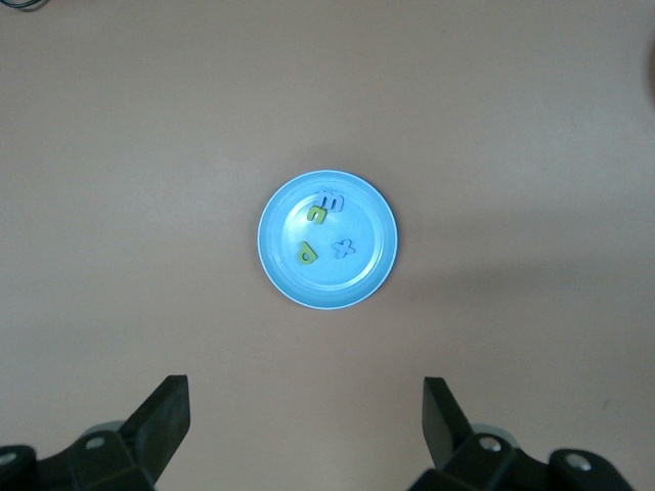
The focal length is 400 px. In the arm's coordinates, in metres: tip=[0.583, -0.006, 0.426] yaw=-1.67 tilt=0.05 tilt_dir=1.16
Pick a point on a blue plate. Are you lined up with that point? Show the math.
Blue plate: pixel (281, 268)
Spot straight below the gripper: (337, 270)
Error right in the image ≈ -0.083 m
Error up in the image ≈ 0.005 m
Image right, in the arm's axes = (cos(yaw), sin(yaw)) = (cos(-1.67), sin(-1.67)) = (-0.099, -0.995)
Image up, in the arm's axes = (-sin(yaw), cos(yaw)) = (0.995, -0.099)
Move = error right × image right + error up × image up = -0.083 × (-0.099, -0.995) + 0.005 × (0.995, -0.099) = (0.013, 0.082) m
Target = tip + move = (0.583, -0.006) + (0.013, 0.082) = (0.596, 0.076) m
Length of the move = √(0.013² + 0.082²) = 0.083 m
Lined up (within 0.02 m)? 0.083 ≥ 0.02, so no
